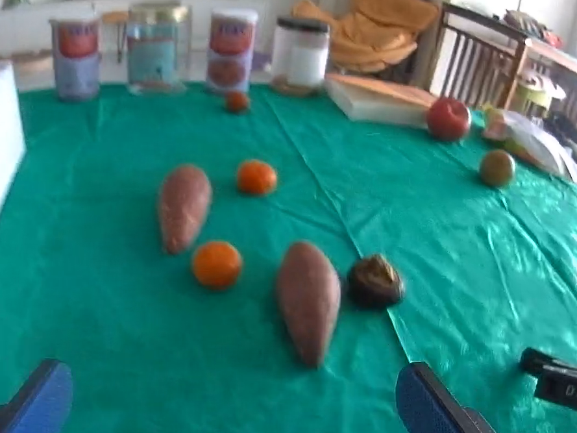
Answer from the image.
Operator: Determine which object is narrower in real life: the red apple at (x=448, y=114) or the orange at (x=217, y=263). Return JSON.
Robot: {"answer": "orange"}
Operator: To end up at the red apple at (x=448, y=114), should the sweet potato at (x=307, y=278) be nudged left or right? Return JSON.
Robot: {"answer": "right"}
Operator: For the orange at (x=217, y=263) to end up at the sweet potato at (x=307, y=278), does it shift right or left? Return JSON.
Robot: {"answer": "right"}
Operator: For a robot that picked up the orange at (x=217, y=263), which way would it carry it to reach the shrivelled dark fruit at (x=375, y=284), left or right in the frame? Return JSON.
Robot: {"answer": "right"}
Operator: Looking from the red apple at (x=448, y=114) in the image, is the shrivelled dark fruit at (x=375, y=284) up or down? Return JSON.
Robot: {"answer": "down"}
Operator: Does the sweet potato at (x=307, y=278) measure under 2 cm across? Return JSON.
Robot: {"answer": false}
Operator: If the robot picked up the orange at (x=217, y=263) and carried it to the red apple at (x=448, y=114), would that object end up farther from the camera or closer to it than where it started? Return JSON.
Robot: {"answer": "farther"}
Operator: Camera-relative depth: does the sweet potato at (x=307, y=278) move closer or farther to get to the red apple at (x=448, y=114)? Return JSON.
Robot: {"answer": "farther"}
